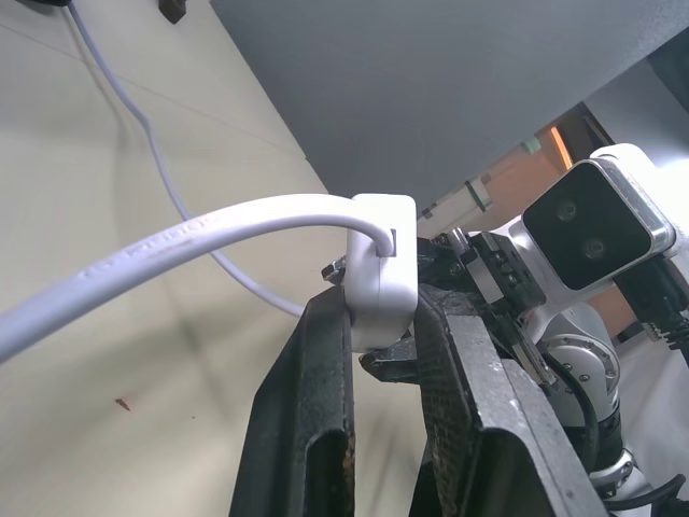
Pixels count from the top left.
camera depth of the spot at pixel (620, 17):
21.5 in
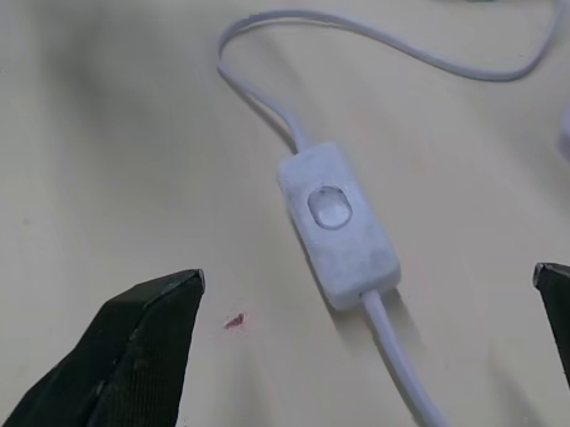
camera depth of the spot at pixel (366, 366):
6.1 in
